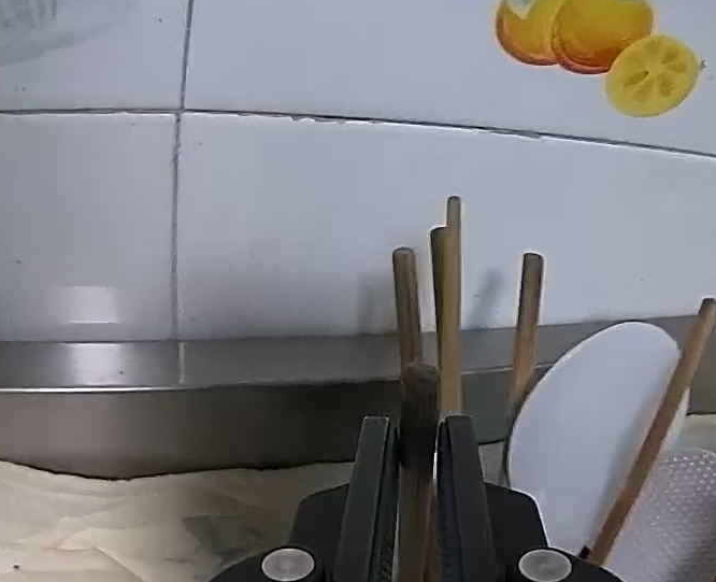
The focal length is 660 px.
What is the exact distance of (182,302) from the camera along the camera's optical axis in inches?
10.50

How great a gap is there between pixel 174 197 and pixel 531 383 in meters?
0.146

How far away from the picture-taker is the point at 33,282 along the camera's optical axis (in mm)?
242

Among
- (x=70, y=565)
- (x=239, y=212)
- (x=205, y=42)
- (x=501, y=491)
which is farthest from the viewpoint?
(x=70, y=565)

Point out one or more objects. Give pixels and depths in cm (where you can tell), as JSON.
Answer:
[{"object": "dark wooden chopstick", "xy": [414, 516]}, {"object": "white spoon", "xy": [591, 429], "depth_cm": 22.7}]

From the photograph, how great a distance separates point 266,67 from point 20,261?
0.399ft

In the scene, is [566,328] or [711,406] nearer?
[566,328]

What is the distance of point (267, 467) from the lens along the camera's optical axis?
311 mm

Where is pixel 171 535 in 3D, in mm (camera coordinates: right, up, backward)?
(-96, -123, -311)

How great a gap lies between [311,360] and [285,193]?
8.0cm

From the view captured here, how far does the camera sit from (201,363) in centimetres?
27.3

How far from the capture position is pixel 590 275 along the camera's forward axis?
1.028 feet

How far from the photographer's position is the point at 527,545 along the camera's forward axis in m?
0.086

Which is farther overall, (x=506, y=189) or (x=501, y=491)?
(x=506, y=189)

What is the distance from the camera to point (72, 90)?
191 millimetres

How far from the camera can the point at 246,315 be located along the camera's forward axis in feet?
0.915

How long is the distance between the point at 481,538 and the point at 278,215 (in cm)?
17.9

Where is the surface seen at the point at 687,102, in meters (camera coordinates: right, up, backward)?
(0.138, 0.079, -0.246)
